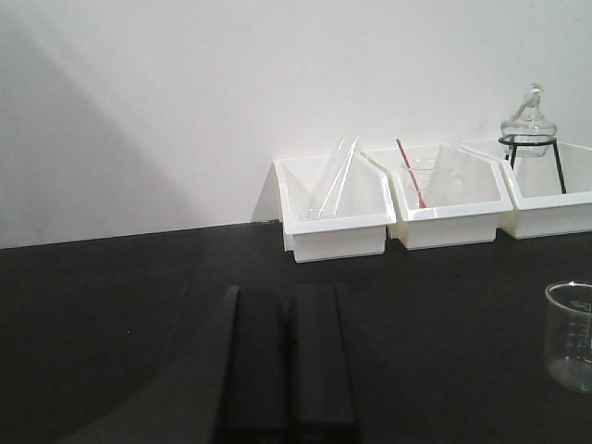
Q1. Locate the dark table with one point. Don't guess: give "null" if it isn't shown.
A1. x=112, y=306

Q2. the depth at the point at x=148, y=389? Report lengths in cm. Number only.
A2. 7.6

